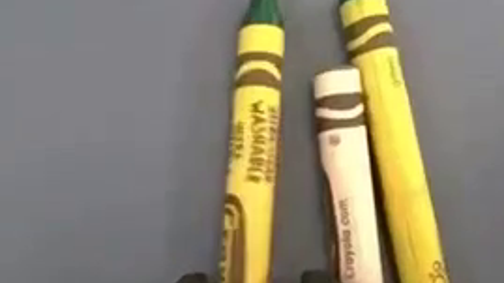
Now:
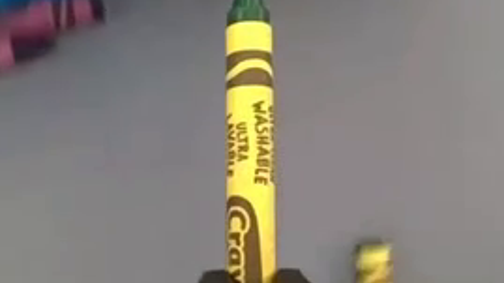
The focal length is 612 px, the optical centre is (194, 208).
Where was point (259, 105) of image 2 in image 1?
moved
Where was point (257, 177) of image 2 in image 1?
moved
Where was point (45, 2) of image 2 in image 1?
out of view
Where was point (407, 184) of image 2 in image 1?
out of view
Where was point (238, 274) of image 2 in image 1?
on the gripper
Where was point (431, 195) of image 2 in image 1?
out of view
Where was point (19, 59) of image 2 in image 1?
out of view
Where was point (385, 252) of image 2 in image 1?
out of view
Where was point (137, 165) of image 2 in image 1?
out of view
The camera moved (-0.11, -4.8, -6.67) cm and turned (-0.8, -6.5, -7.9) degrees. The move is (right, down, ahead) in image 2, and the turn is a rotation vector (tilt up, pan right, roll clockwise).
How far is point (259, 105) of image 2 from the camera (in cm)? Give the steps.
In image 1: it moved, so can't triangulate
Estimated depth: about 10.5 cm
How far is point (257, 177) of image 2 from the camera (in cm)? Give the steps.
In image 1: it moved, so can't triangulate
Estimated depth: about 10.4 cm
